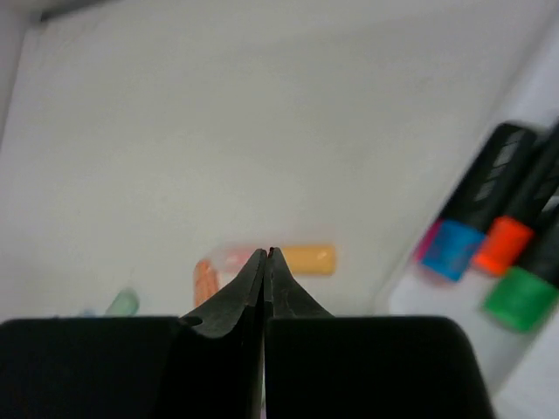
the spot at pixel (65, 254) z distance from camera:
0.45m
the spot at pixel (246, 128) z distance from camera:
0.34m
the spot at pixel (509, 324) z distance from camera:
0.20m
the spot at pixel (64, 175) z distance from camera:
0.48m
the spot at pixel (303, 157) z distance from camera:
0.30m
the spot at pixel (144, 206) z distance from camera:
0.39m
